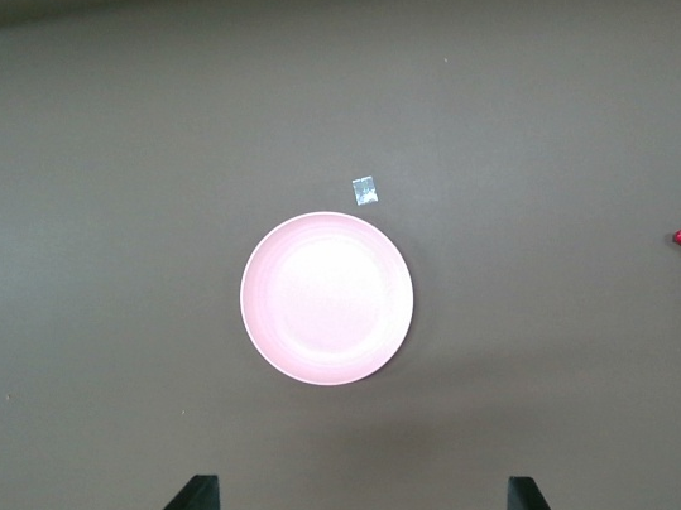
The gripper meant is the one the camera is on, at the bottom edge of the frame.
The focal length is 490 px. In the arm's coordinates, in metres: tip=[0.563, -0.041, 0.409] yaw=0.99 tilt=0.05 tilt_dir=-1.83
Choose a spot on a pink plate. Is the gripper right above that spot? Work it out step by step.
Pink plate: at (325, 289)
Spot straight below the gripper: (405, 320)
Gap right in the picture ≈ -0.092 m
Gap up in the picture ≈ 0.035 m
Picture right, in the arm's axes = (cos(yaw), sin(yaw)) = (cos(0.99), sin(0.99)) = (0.549, 0.836)
Picture up, in the arm's axes = (-sin(yaw), cos(yaw)) = (-0.836, 0.549)
Move = gap right × picture right + gap up × picture up = -0.092 × (0.549, 0.836) + 0.035 × (-0.836, 0.549) = (-0.080, -0.058) m
Target = tip + move = (0.563, -0.041) + (-0.080, -0.058) = (0.483, -0.099) m
Distance to move = √((-0.080)² + (-0.058)²) = 0.099 m
Lined up (within 0.02 m)? 0.099 ≥ 0.02, so no
